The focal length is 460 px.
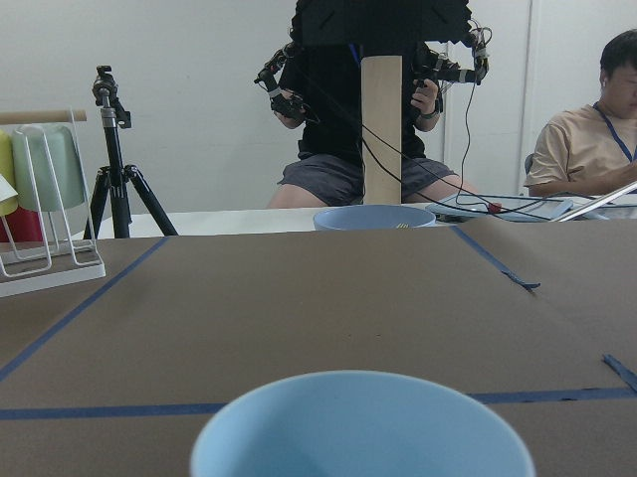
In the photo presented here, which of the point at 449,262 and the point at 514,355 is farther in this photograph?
the point at 449,262

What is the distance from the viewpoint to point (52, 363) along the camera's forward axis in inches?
12.84

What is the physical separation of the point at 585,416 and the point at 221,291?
313mm

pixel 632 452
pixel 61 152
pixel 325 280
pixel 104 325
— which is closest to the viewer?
pixel 632 452

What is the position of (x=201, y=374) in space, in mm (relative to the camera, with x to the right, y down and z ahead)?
(-77, 88, 305)

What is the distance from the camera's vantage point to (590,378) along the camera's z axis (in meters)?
0.282

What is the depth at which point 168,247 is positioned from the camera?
60.6 cm

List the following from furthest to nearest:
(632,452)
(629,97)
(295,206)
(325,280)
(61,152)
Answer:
(629,97) → (295,206) → (61,152) → (325,280) → (632,452)

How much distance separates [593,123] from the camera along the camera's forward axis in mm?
1598

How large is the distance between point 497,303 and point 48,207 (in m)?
0.468

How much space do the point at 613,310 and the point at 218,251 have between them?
418 millimetres

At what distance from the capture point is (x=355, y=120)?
1359 millimetres

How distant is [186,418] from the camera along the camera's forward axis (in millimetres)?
261

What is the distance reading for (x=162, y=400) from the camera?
278 mm

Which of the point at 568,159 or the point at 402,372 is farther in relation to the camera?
the point at 568,159

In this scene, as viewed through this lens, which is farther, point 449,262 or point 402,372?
point 449,262

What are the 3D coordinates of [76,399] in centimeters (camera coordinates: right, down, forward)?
(-14.8, 9.7, 28.2)

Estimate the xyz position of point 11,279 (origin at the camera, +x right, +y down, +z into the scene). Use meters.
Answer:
(-0.322, 0.041, 0.484)

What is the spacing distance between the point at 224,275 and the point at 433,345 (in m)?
0.245

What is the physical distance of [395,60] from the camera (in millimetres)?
1152

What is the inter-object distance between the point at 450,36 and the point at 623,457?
3.661 feet

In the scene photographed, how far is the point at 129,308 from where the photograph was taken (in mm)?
415

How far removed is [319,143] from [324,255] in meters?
1.043
